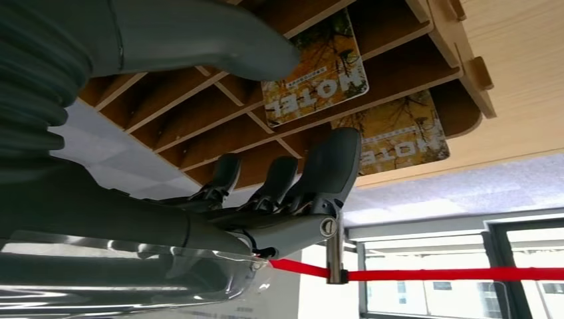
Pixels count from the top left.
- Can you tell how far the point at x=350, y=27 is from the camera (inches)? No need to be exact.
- Its depth is about 7 inches.
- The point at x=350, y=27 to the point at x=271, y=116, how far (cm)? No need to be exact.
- 7 centimetres
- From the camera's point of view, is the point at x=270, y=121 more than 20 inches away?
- no
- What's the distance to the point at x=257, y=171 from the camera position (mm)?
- Depth: 255 millimetres.
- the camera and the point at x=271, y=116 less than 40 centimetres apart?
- yes
